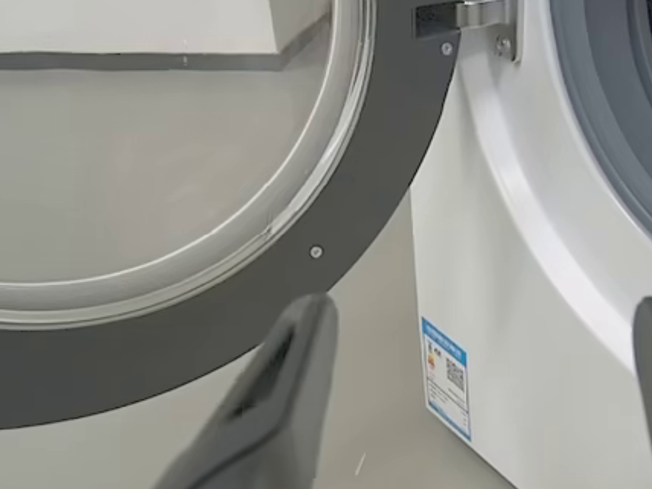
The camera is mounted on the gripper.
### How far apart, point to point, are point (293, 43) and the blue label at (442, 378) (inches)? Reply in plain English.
I get 14.6 inches.

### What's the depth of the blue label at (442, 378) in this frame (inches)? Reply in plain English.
Approximately 27.0 inches.

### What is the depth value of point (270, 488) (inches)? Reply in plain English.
The camera is 3.3 inches from point (270, 488).

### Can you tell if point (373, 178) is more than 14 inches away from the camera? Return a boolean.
True

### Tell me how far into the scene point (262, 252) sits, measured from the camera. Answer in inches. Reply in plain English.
Looks like 18.1 inches.

